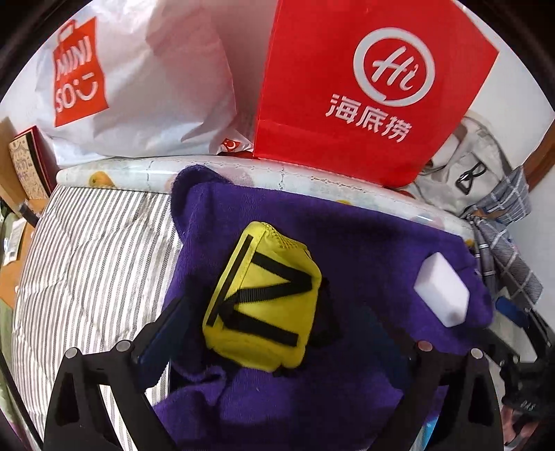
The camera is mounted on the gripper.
- Which is closest to the camera between the spot at 220,375 and the spot at 258,176?
- the spot at 220,375
- What distance separates the spot at 253,65 from the camera?
- 18 centimetres
- Would you say the spot at 402,211 or the spot at 189,355 is farther from the camera?
- the spot at 402,211
- I need to know: is the spot at 344,323 over 30 centimetres from the camera? Write 1 for yes and 0 for no.
- 0
- What's the depth to the spot at 391,274?
- 19 centimetres
- From the spot at 220,375, how far is the spot at 344,323?
- 11 centimetres
- how far apart the spot at 402,211 and the spot at 258,176
- 16 centimetres
